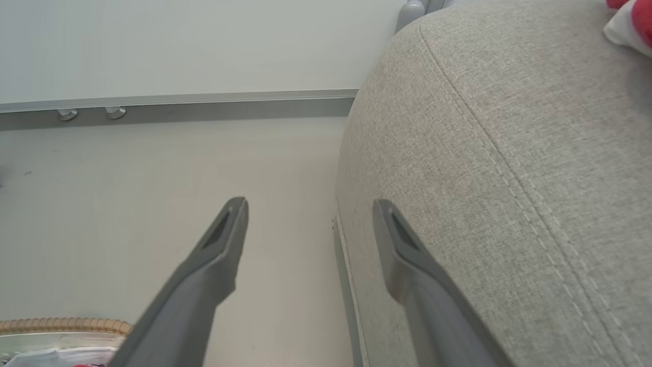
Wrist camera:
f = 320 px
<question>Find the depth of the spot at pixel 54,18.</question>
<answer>419 mm</answer>
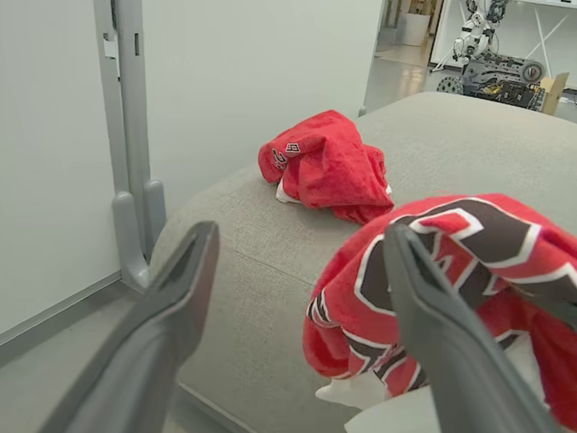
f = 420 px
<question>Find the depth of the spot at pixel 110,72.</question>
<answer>638 mm</answer>
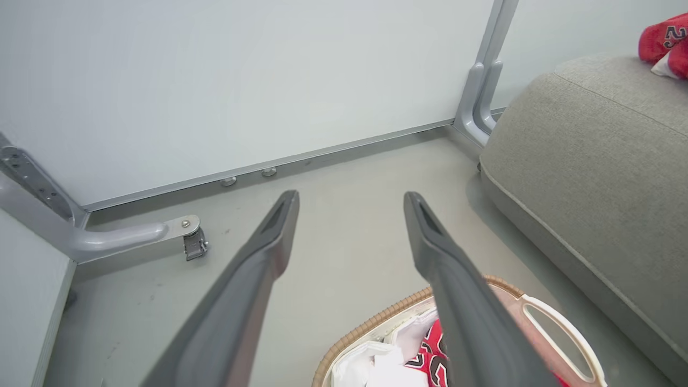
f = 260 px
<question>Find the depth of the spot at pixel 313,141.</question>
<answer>621 mm</answer>
